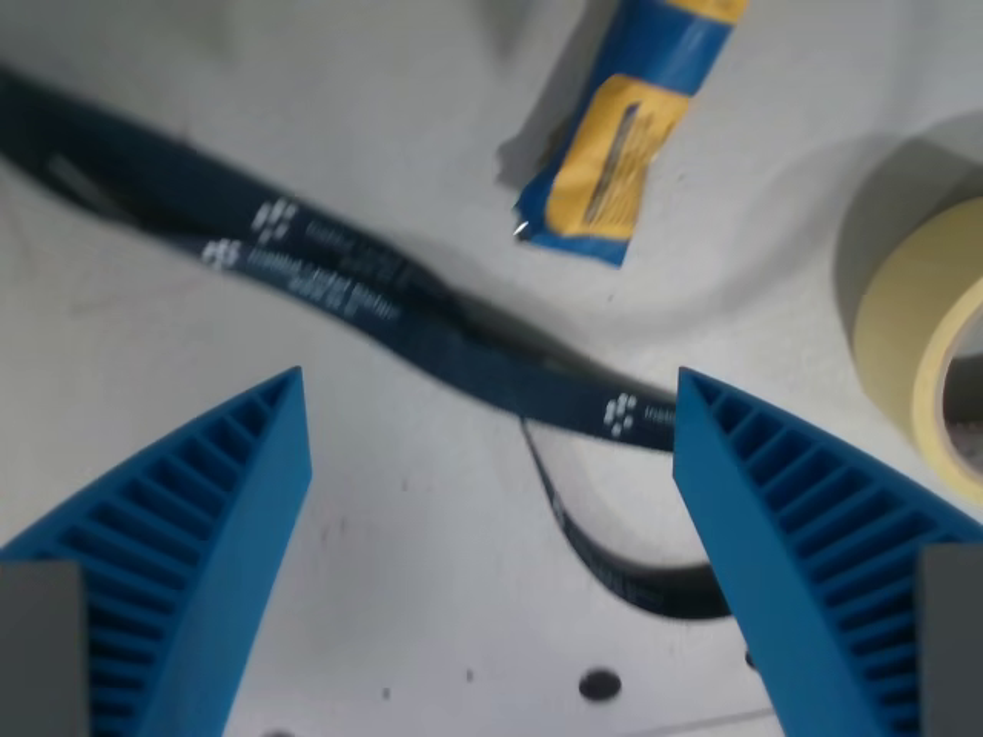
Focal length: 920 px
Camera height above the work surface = 30.9 cm
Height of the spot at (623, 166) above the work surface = 3.3 cm
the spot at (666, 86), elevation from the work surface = 3.4 cm
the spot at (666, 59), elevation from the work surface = 3.5 cm
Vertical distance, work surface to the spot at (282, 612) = 0.0 cm
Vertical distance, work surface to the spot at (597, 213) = 3.1 cm
